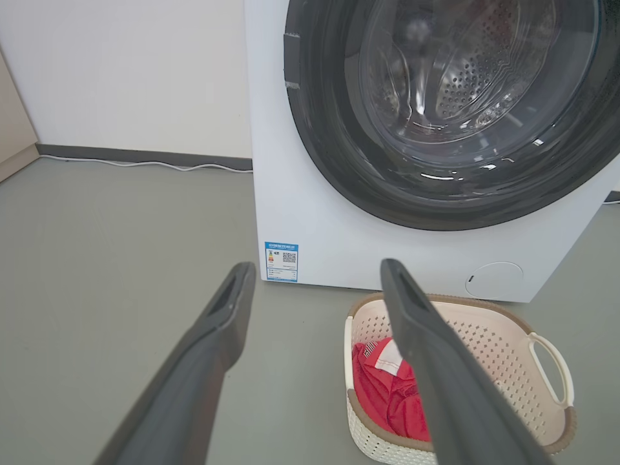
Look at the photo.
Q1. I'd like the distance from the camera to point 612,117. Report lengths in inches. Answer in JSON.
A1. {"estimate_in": 16.9}

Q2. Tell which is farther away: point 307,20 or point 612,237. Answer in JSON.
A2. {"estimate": "point 612,237"}

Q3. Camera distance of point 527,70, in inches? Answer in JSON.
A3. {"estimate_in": 18.0}

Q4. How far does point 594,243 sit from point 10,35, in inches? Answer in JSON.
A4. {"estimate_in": 91.0}

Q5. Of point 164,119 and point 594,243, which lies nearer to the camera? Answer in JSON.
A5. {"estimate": "point 594,243"}

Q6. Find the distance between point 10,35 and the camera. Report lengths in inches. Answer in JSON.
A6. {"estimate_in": 48.4}

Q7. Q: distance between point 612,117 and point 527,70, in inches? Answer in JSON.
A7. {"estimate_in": 5.6}

